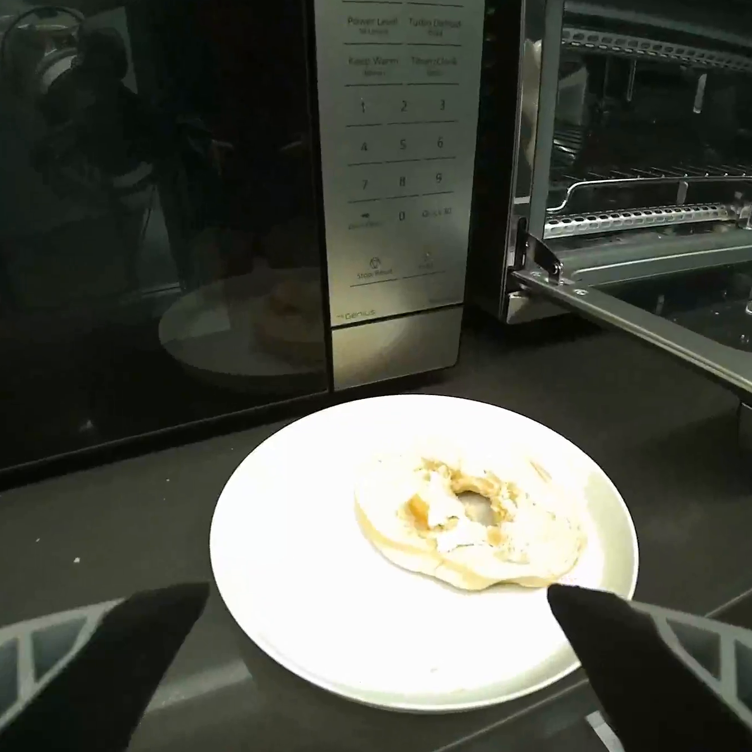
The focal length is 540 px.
- Estimate the width of the bagel at pixel (419, 512): is it above 3.2 inches? (Y/N)
- Y.
- Which way, up or down in the image, would the white plate at pixel (384, 636) have to slide to end up at the bagel at pixel (419, 512)?
- Up.
